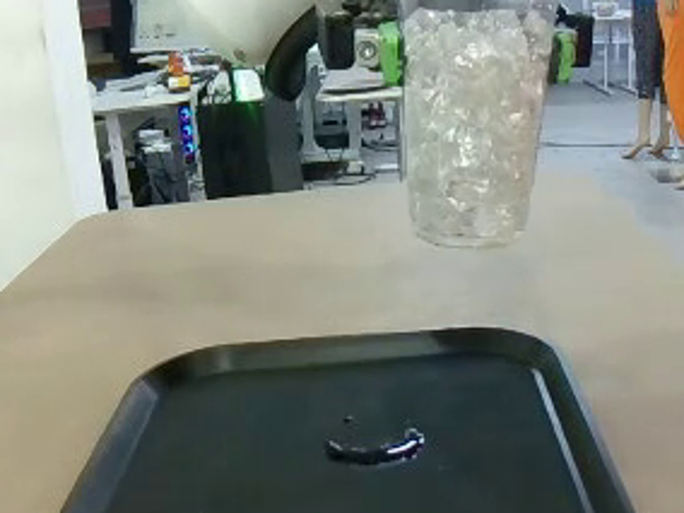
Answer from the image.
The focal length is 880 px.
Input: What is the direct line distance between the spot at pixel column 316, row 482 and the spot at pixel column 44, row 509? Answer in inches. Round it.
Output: Around 6 inches.
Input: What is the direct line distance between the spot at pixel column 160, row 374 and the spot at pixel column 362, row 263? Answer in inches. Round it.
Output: Around 10 inches.
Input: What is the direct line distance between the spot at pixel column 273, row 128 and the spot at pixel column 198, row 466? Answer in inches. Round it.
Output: Around 106 inches.
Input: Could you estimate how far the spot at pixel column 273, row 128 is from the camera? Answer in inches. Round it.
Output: Around 121 inches.
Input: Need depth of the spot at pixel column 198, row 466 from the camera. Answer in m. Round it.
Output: Around 0.44 meters.
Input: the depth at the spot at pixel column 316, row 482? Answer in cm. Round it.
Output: Around 41 centimeters.
